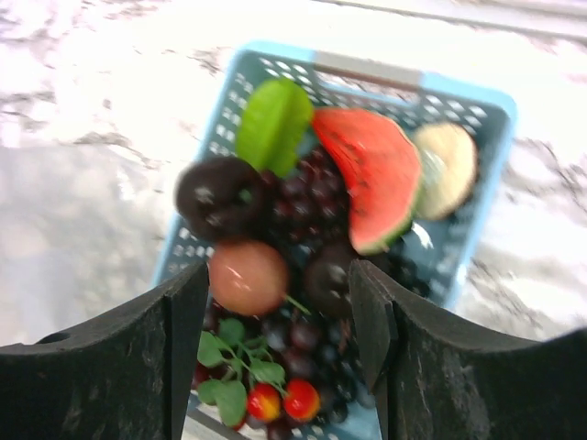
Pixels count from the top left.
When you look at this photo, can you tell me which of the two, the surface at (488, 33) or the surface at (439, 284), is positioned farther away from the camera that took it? surface at (488, 33)
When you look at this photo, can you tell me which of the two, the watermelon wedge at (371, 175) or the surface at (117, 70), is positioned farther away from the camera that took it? surface at (117, 70)
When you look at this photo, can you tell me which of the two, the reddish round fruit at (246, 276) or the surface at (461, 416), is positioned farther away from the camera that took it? reddish round fruit at (246, 276)
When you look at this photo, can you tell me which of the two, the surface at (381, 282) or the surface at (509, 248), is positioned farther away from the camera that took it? surface at (509, 248)
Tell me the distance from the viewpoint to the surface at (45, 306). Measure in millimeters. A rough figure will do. 418
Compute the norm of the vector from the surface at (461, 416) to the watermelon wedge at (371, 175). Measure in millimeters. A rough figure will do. 215
